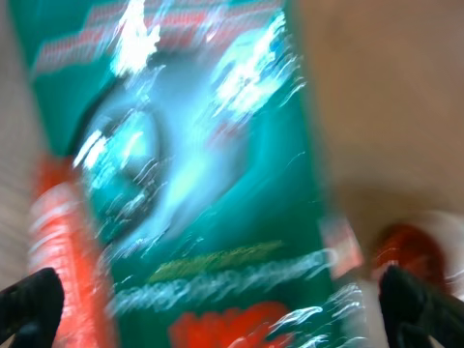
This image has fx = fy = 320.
- Must the jaws be moved left so they line up with the green packet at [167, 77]?
= yes
- vertical offset of the green packet from the tool axis in the gripper frame? (Unit: centimeters) Number only. Count up as positive.
= 4.7
